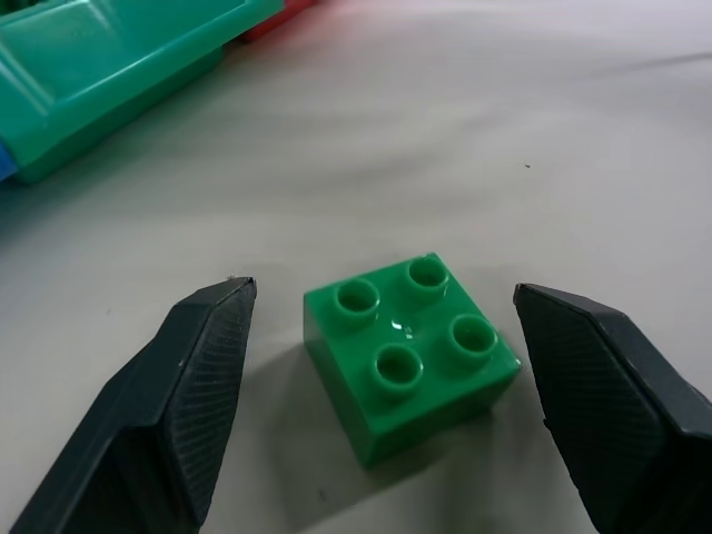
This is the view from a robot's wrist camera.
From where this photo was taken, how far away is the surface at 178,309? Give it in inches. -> 3.0 inches or so.
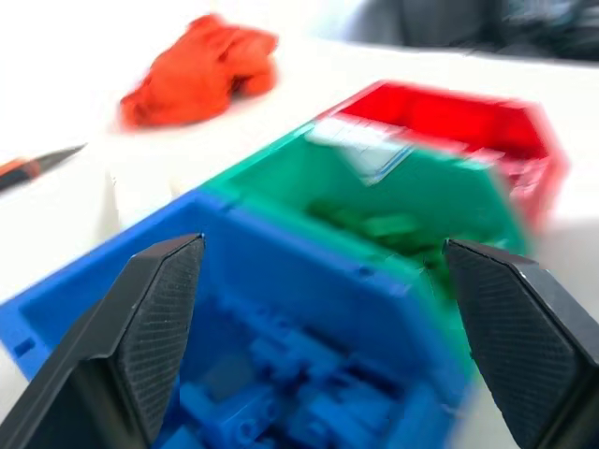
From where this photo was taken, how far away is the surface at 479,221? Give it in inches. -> 9.4 inches or so.
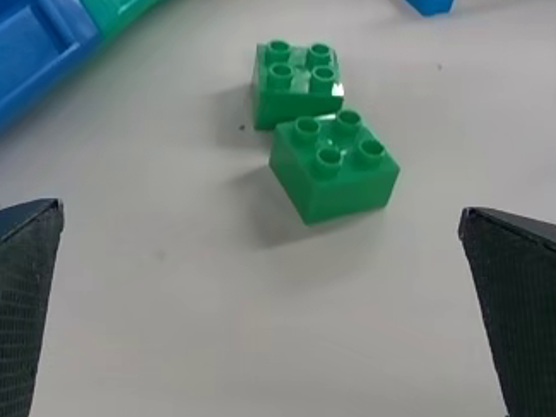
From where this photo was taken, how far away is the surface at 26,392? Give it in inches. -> 3.3 inches or so.
